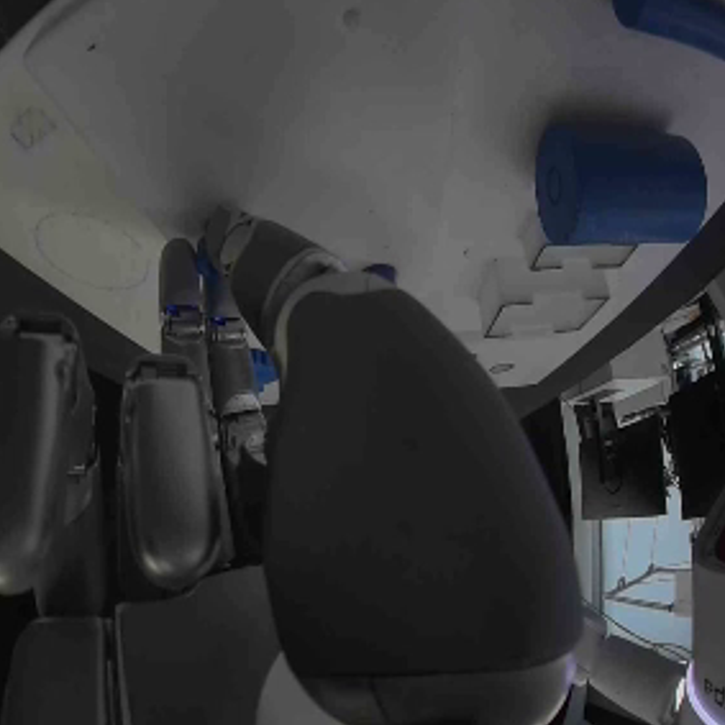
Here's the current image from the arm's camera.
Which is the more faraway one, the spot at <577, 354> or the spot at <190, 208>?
the spot at <577, 354>
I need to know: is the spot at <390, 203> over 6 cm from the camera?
yes
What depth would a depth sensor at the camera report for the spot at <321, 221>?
12.3 cm
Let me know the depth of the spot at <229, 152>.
9.1 cm
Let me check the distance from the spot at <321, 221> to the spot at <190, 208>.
4.8 cm
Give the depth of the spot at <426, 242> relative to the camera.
14.0 cm
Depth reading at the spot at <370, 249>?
14.1 cm
